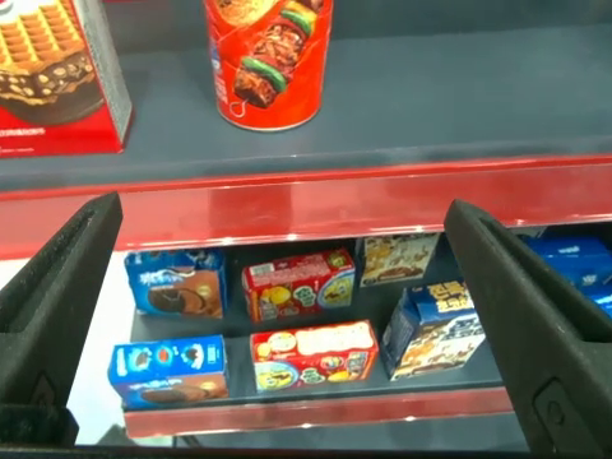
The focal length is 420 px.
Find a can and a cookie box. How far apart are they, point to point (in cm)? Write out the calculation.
Can: at (268, 33), depth ~ 20.0 cm
Cookie box: at (168, 371), depth ~ 46.6 cm
Offset across the image ~ 26.9 cm
Depth offset = 46.6 - 20.0 = 26.6 cm
Total distance = sqrt(offset across the image**2 + depth offset**2) = sqrt(26.9**2 + 26.6**2) = 37.8 cm
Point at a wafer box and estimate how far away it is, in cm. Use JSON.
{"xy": [8, 63], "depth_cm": 19.2}
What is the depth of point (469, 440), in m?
0.540
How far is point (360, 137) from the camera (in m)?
0.235
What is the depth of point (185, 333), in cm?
58.3
